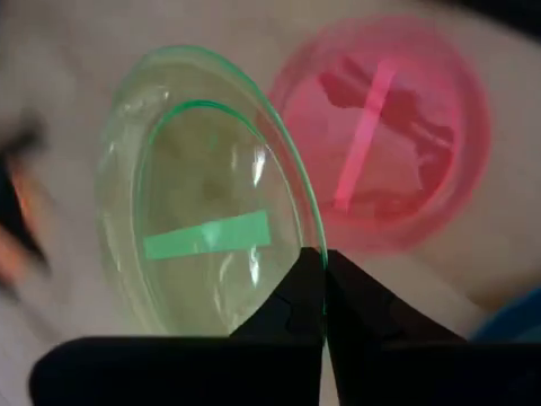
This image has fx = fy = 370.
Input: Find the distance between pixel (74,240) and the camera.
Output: About 15.0 inches
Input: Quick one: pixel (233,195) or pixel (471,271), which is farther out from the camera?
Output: Pixel (471,271)
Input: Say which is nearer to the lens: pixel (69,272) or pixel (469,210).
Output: Pixel (469,210)
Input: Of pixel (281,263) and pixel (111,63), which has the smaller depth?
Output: Pixel (281,263)
